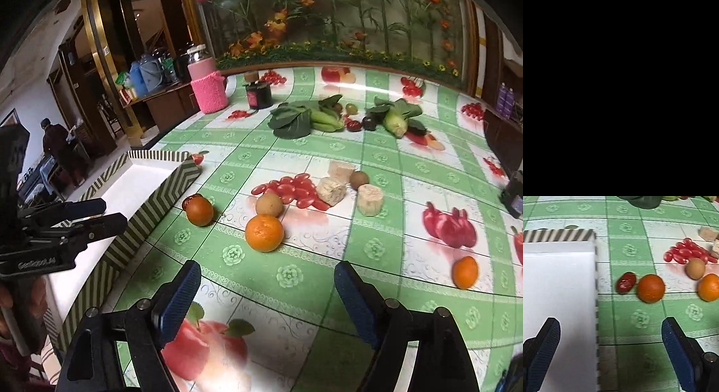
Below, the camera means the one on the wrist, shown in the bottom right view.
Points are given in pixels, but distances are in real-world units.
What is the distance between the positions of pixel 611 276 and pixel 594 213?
0.14 meters

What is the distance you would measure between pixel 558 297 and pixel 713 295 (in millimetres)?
179

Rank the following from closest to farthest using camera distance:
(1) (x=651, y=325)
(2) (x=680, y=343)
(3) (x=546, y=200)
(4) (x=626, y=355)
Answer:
1. (2) (x=680, y=343)
2. (4) (x=626, y=355)
3. (1) (x=651, y=325)
4. (3) (x=546, y=200)

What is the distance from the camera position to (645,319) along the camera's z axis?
0.653 ft

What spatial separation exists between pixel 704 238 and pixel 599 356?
0.808 ft

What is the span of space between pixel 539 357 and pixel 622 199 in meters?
0.32

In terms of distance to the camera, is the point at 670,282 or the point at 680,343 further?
the point at 670,282

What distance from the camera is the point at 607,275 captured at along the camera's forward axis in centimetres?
22.4

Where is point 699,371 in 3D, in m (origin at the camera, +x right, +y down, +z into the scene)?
(0.036, 0.036, 0.073)

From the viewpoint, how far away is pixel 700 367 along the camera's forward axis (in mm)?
74

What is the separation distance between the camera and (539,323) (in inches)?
7.02

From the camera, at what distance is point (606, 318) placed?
0.19 m

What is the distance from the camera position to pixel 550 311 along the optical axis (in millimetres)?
187

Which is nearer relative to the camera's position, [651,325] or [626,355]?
[626,355]

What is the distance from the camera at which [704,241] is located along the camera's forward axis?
11.00 inches

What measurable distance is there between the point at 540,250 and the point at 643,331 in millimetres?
165

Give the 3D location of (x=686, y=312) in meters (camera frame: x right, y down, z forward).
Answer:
(0.078, 0.023, 0.209)

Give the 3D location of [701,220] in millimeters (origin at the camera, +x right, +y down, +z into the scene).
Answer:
(159, -138, 313)

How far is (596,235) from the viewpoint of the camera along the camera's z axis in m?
0.21

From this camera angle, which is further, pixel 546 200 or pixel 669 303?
pixel 546 200

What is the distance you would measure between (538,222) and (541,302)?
152mm

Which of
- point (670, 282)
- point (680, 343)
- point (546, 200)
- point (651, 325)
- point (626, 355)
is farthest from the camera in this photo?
point (546, 200)

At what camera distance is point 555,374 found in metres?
0.15
